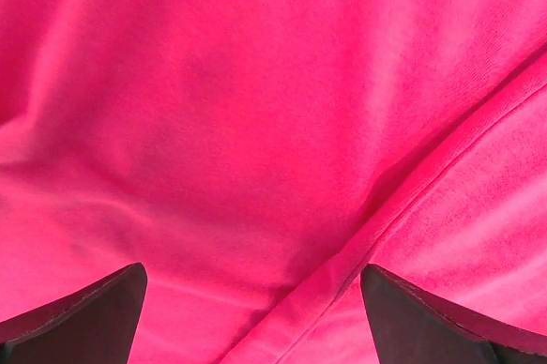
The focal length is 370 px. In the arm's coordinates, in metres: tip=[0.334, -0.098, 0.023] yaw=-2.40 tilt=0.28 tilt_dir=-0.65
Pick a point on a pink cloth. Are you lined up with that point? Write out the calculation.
Pink cloth: pixel (254, 148)
Where the gripper would land: (250, 263)
Error right in the image ≈ 0.002 m
Error up in the image ≈ 0.051 m
Image right, in the arm's axes = (cos(yaw), sin(yaw)) = (cos(-2.40), sin(-2.40)) = (-0.737, -0.675)
Image up, in the arm's axes = (-sin(yaw), cos(yaw)) = (0.675, -0.737)
Move = error right · image right + error up · image up = 0.002 · (-0.737, -0.675) + 0.051 · (0.675, -0.737) = (0.033, -0.039) m
New position = tip + move = (0.334, -0.098) + (0.033, -0.039) = (0.367, -0.137) m
Distance to move = √(0.033² + (-0.039)²) = 0.051 m
Lined up (within 0.02 m)? 0.051 ≥ 0.02, so no
